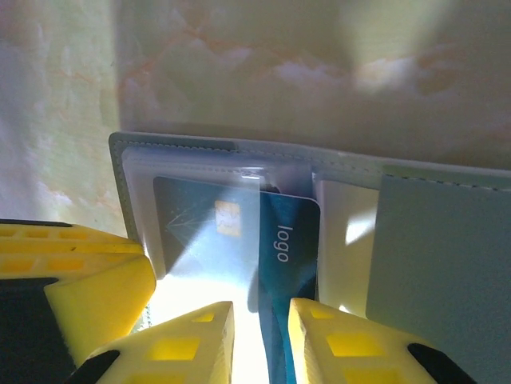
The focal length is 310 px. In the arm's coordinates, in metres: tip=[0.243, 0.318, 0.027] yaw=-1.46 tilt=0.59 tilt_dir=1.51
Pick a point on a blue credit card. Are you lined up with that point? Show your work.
Blue credit card: at (287, 239)
Spot straight below the gripper: (269, 307)
Error right in the image ≈ 0.006 m
Error up in the image ≈ 0.025 m
Image right, in the arm's axes = (cos(yaw), sin(yaw)) = (cos(-1.46), sin(-1.46)) = (0.111, -0.994)
Image up, in the arm's axes = (-sin(yaw), cos(yaw)) = (0.994, 0.111)
Move = error right * image right + error up * image up = 0.006 * (0.111, -0.994) + 0.025 * (0.994, 0.111) = (0.026, -0.003) m
Goal = tip + move = (0.243, 0.318) + (0.026, -0.003) = (0.269, 0.315) m
Length of the move = sqrt(0.026^2 + (-0.003)^2) = 0.026 m
Lined up (within 0.02 m)? 0.026 >= 0.02, so no
